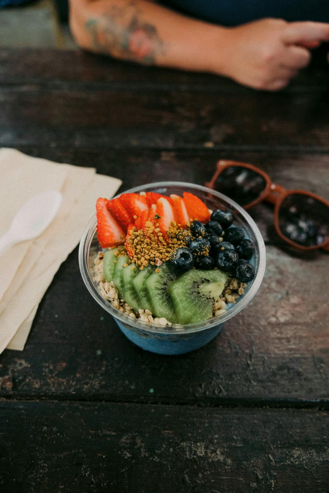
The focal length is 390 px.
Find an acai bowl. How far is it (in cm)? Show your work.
Location: (175, 292)
Edges: (98, 303), (262, 239)
Apparent span = √((262 - 98)² + (303 - 239)²) = 176 px
Physical span ≈ 11.4 cm
Depth = focal length · physical span / apparent span = 390 · 11.4 / 176 = 25.3 cm
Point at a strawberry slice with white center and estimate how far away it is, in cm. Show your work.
Location: (107, 226)
Edges: (99, 197), (114, 246)
Apparent span = √((114 - 99)² + (246 - 197)²) = 51 px
Physical span ≈ 3.4 cm
Depth = focal length · physical span / apparent span = 390 · 3.4 / 51 = 26.0 cm
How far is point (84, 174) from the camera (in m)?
0.379
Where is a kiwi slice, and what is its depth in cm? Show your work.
Location: (161, 292)
Edges: (162, 263), (168, 321)
Apparent span = √((168 - 162)² + (321 - 263)²) = 58 px
Physical span ≈ 3.5 cm
Depth = focal length · physical span / apparent span = 390 · 3.5 / 58 = 23.5 cm
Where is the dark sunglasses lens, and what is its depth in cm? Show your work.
Location: (240, 184)
Edges: (216, 180), (264, 189)
Apparent span = √((264 - 216)² + (189 - 180)²) = 49 px
Physical span ≈ 4.6 cm
Depth = focal length · physical span / apparent span = 390 · 4.6 / 49 = 36.6 cm
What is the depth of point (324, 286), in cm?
31.1
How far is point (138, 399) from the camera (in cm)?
25.8
